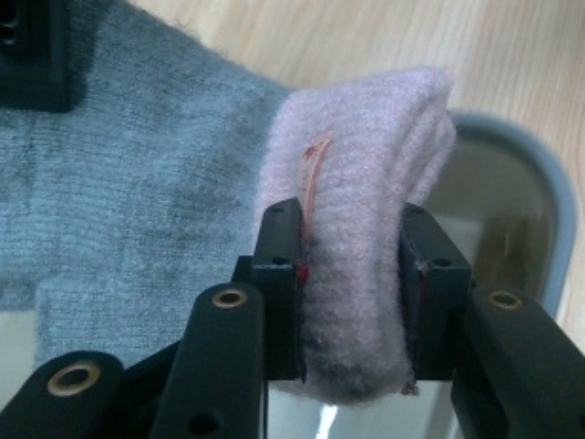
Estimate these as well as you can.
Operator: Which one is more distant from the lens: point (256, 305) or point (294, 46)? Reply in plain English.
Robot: Point (294, 46).
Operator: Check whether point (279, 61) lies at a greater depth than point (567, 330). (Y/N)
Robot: Y
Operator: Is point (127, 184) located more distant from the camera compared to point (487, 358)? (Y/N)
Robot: Y
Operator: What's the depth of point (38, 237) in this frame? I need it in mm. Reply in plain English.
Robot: About 129mm.
